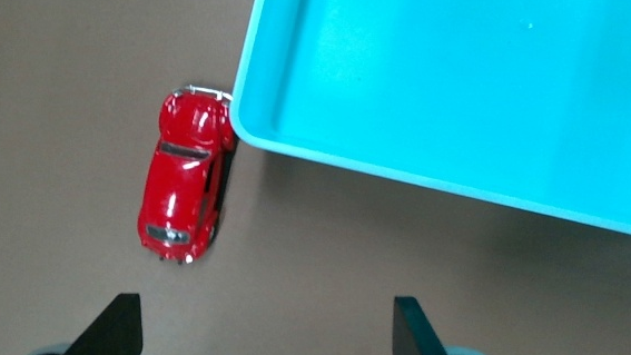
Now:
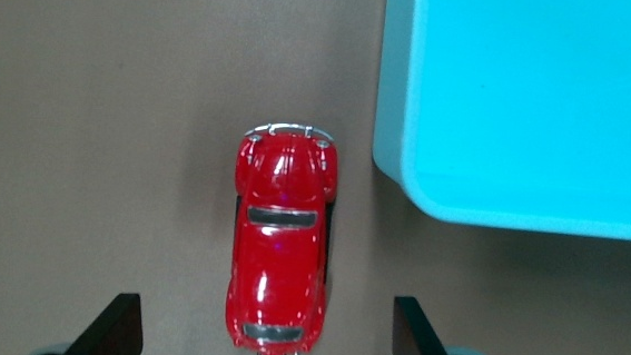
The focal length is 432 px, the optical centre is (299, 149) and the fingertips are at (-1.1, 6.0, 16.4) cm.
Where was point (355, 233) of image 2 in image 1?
[246, 177]
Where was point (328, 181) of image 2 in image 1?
[226, 133]
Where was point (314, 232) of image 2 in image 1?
[204, 165]
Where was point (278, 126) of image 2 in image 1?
[198, 89]
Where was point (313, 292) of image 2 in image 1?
[200, 210]
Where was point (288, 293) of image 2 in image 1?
[181, 208]
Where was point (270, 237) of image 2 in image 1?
[173, 165]
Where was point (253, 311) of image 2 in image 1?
[154, 217]
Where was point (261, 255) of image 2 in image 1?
[164, 177]
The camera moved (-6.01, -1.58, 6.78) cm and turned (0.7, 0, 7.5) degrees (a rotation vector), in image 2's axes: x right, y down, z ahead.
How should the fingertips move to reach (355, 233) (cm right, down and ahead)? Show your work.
Match in image 1: (246, 177)
Lens distortion: small
With the camera's turn undone = (246, 177) rotated by (-0.7, 0, -7.5) degrees = (250, 189)
Shift in x = 250 − 355 = -105 px
Pixels from centre = 250 − 299 = -49 px
Depth = (focal length × move right − pixels from centre × move ahead) / shift = (432 × (-6.01) − (-49) × 6.78) / (-105) = (-2596.32 − (-332.22)) / (-105) = -2264.1 / (-105) = 21.6 cm
Right of the camera = (x − centre x) × depth / focal length = (355 − 299) × 21.6 / 432 = 2.8 cm
Down from the camera = (y − centre y) × depth / focal length = (233 − 149) × 21.6 / 432 = 4.2 cm
Offset = (right, down, depth) − fingertips = (2.8, 4.2, 21.6) − (-1.1, 6.0, 16.4) = (3.9, -1.8, 5.2) cm
Would the fingertips close on that exact spot? no
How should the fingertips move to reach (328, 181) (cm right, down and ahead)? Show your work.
Match in image 1: (226, 133)
Lens distortion: small
With the camera's turn undone = (226, 133) rotated by (-0.7, 0, -7.5) degrees = (225, 148)
Shift in x = 225 − 328 = -103 px
Pixels from centre = 225 − 299 = -74 px
Depth = (focal length × move right − pixels from centre × move ahead) / shift = (432 × (-6.01) − (-74) × 6.78) / (-103) = (-2596.32 − (-501.72)) / (-103) = -2094.6 / (-103) = 20.3 cm
Right of the camera = (x − centre x) × depth / focal length = (328 − 299) × 20.3 / 432 = 1.4 cm
Down from the camera = (y − centre y) × depth / focal length = (181 − 149) × 20.3 / 432 = 1.5 cm
Offset = (right, down, depth) − fingertips = (1.4, 1.5, 20.3) − (-1.1, 6.0, 16.4) = (2.5, -4.5, 3.9) cm
Would the fingertips close on that exact spot? no
